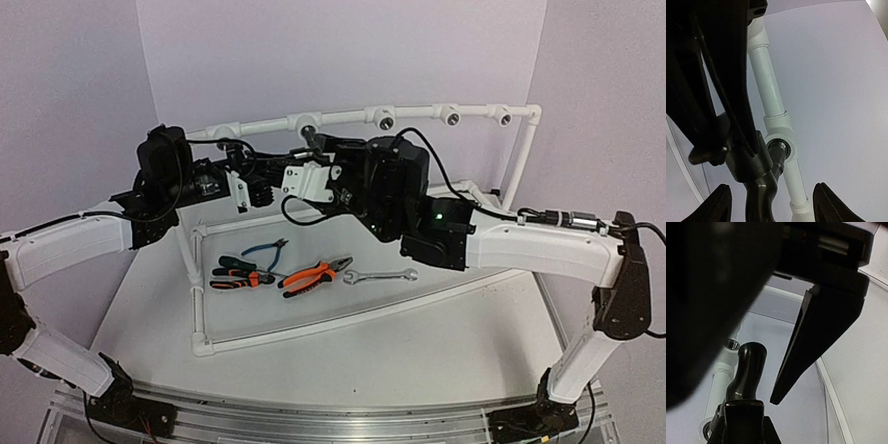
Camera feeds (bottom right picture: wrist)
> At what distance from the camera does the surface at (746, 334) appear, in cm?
The camera is 81 cm from the surface at (746, 334).
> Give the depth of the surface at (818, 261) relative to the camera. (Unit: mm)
I'd estimate 76 mm.
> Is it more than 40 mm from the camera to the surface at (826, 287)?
Yes
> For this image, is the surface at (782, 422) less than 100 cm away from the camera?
Yes
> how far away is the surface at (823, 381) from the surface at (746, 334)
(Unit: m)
0.36 m or so.
